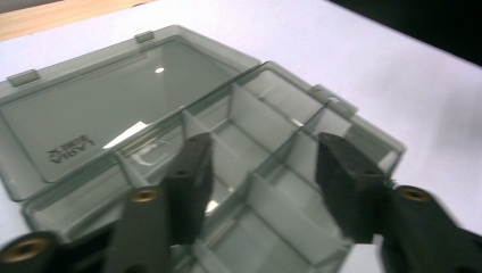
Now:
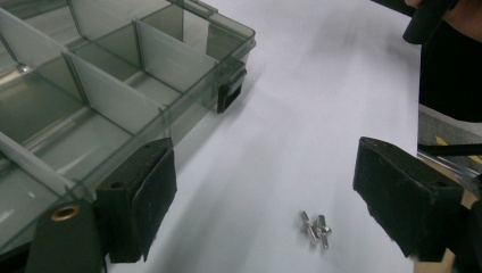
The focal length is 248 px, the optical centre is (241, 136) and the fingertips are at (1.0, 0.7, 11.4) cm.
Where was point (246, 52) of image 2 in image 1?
[394, 168]
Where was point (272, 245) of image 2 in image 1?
out of view
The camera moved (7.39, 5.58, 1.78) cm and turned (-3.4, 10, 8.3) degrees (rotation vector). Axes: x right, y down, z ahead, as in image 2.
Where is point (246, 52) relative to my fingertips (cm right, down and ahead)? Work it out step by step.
Same point in image 1: (394, 168)
Lens distortion: small
Corrected for the turn = (394, 168) rotated by (3.4, -10, -8.3) degrees = (341, 134)
Disparity in x = 341 - 246 = 95 px
Pixels from centre = 341 - 241 = 100 px
Depth = (focal length · move right - pixels from centre · move ahead) / disparity = (248 · 7.39 - 100 · 1.78) / 95 = (1832.72 - 178) / 95 = 1654.72 / 95 = 17.4 cm
Right of the camera = (x - centre x) · depth / focal length = (246 - 241) · 17.4 / 248 = 0.4 cm
Down from the camera = (y - centre y) · depth / focal length = (52 - 136) · 17.4 / 248 = -5.9 cm
From the fingertips = (right, down, depth) - fingertips = (0.4, -5.9, 17.4) - (1.0, 0.7, 11.4) = (-0.6, -6.6, 6.0) cm
Between the fingers? no
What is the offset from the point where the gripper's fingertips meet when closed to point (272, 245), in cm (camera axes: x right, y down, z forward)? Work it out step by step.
Same point in image 1: out of view, so can't triangulate
Depth ≈ 12.9 cm
Right of the camera = (x - centre x) · depth / focal length = (272 - 241) · 12.9 / 248 = 1.6 cm
Down from the camera = (y - centre y) · depth / focal length = (245 - 136) · 12.9 / 248 = 5.7 cm
From the fingertips = (right, down, depth) - fingertips = (1.6, 5.7, 12.9) - (1.0, 0.7, 11.4) = (0.6, 5.0, 1.5) cm
Between the fingers? no
